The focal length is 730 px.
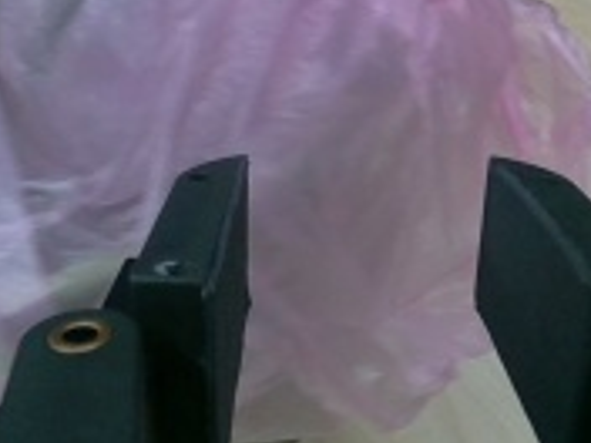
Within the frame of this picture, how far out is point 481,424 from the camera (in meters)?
0.325

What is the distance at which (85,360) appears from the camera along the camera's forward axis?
67 millimetres

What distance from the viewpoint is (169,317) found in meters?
0.074

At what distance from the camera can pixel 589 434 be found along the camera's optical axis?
0.078m

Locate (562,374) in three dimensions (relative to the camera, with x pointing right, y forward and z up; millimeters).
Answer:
(29, 80, -16)

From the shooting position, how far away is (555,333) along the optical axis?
82mm

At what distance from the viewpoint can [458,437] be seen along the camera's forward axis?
12.74 inches

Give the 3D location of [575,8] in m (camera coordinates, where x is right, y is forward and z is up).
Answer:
(0.185, 0.471, 0.141)

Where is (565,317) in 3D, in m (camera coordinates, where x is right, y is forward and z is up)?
(0.029, 0.079, -0.010)

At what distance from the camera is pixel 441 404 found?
332 millimetres

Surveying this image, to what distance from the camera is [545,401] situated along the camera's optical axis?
8.5 cm

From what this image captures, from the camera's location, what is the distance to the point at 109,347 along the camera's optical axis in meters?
0.069
